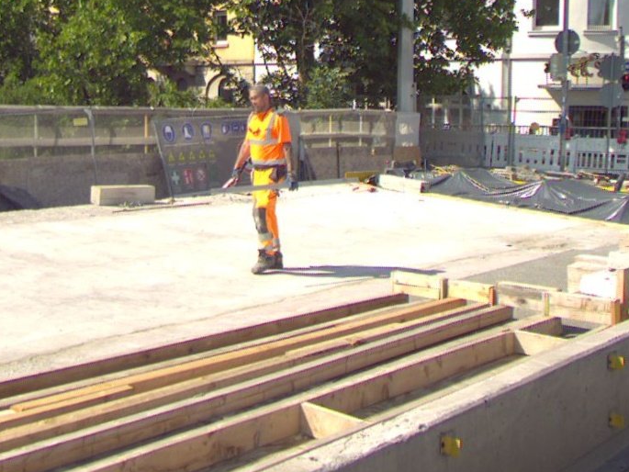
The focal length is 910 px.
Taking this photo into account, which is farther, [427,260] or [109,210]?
[109,210]

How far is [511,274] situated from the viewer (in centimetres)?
924

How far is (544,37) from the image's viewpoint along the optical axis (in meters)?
37.5

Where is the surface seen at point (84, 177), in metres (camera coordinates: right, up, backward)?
(-3.62, 0.85, -14.15)

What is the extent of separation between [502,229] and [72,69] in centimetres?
1549

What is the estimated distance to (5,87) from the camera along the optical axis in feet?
78.1

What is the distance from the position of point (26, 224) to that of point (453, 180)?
32.0 feet

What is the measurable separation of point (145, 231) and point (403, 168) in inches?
380

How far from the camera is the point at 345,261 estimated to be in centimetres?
1008

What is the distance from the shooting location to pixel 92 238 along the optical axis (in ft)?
33.0

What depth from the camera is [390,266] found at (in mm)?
9874

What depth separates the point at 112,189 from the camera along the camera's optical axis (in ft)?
42.3

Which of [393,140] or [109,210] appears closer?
[109,210]

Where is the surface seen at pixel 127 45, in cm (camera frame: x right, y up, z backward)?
(-443, 433, -2119)

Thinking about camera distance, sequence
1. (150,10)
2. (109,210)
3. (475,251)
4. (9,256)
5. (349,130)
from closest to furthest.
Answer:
(9,256) → (475,251) → (109,210) → (349,130) → (150,10)

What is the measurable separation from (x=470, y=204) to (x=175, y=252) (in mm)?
7162

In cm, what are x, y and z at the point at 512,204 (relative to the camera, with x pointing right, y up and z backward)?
(320, 55, -1618)

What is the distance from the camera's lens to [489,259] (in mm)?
10725

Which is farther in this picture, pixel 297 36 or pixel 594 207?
pixel 297 36

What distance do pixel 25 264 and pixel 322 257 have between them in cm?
328

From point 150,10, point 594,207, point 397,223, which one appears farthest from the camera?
point 150,10

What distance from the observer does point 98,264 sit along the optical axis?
8.79 m

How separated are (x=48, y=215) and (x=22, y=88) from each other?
540 inches
